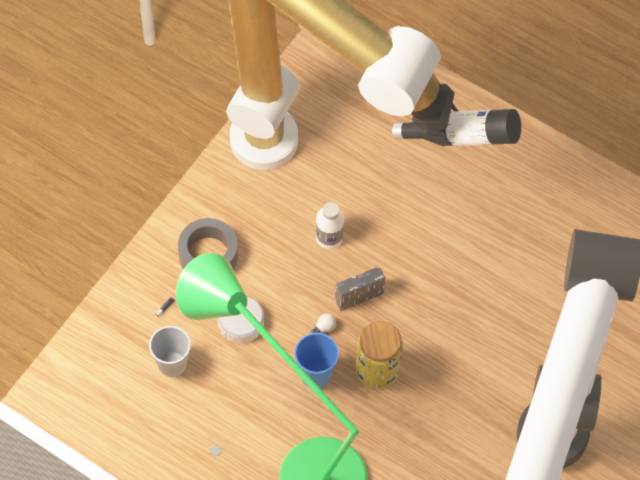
**Question:** What is the distance between the camera and the jar @ (379, 354)? I need it in feet. A rough figure will do. Number only.
**Answer:** 11

**Question:** How much distance lies between the box @ (359, 288) and the spot at (571, 275), point to point? I need it in feet. A rough figure will do. Number only.
**Answer:** 2

**Question:** distance from camera to the bottle @ (330, 226)? I need it in feet. A rough figure will do. Number only.
**Answer:** 11

**Question:** Checking: how far is the box @ (359, 288) from my camera right now? I need it in feet. A rough figure will do. Number only.
**Answer:** 11

**Question:** What depth would a depth sensor at the camera report for the spot at (411, 259)? I need it in feet. A rough figure will do. Number only.
**Answer:** 11

**Question:** How far off is the spot at (632, 218) from whoever took this picture? I need it in feet. A rough figure will do. Number only.
**Answer:** 11

